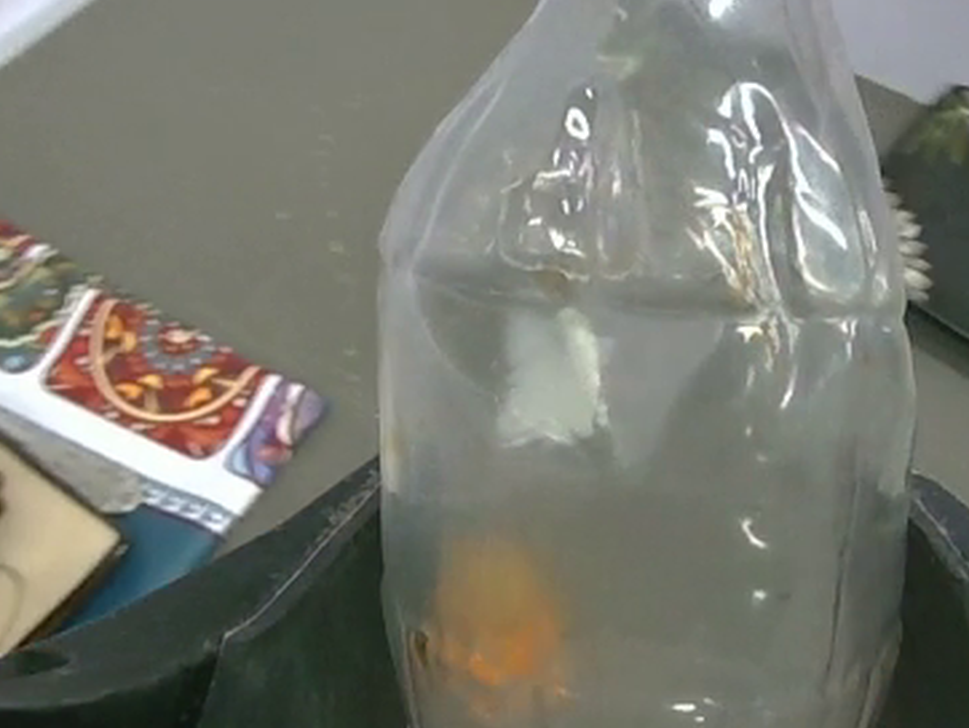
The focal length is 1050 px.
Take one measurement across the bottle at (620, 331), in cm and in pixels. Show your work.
Real span ≈ 4.9 cm
Edge pixels: (384, 331), (903, 331)
Span in the image = 903 − 384 = 519 px
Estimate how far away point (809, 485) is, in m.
0.092
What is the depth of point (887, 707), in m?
0.122
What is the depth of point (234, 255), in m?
0.601
